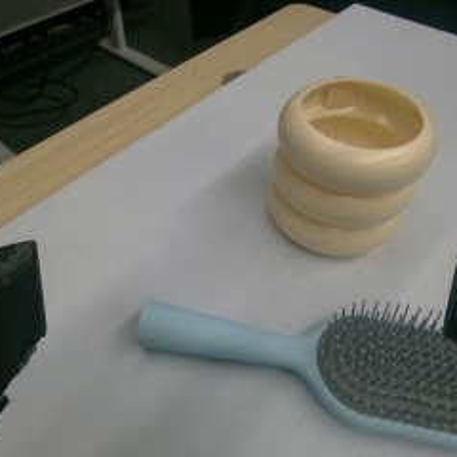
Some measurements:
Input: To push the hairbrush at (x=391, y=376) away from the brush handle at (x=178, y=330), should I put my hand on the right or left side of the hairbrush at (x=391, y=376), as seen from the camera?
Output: left
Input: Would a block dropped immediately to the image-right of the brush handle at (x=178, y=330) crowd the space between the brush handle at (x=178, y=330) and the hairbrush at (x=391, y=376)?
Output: yes
